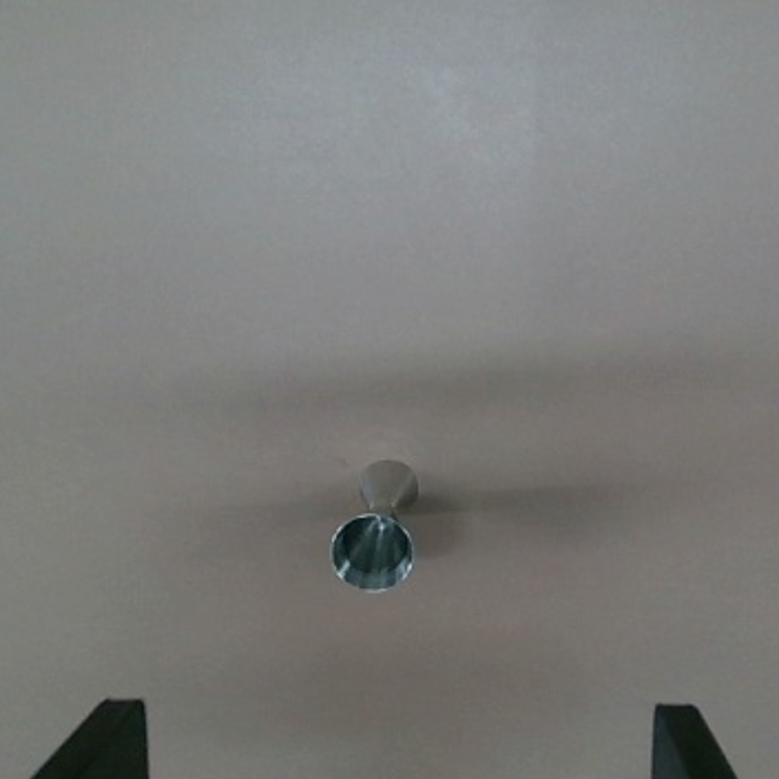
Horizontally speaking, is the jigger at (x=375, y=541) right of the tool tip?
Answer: No
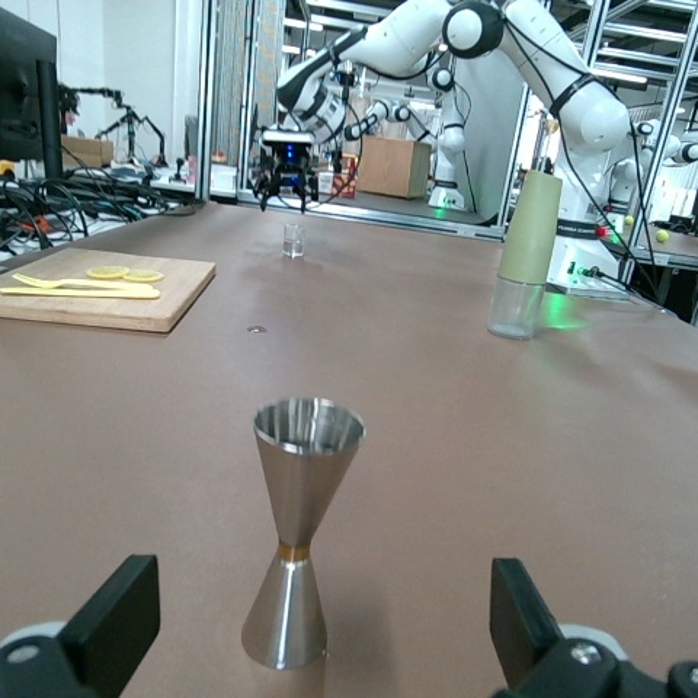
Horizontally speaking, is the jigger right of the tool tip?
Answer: No
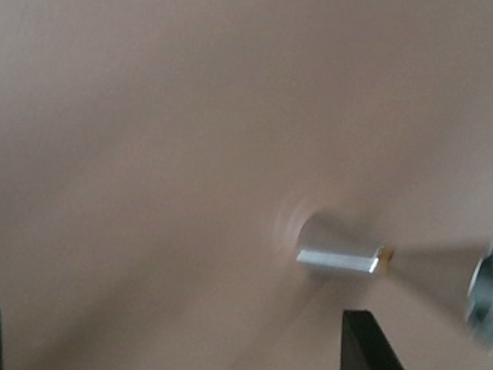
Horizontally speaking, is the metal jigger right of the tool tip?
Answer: Yes
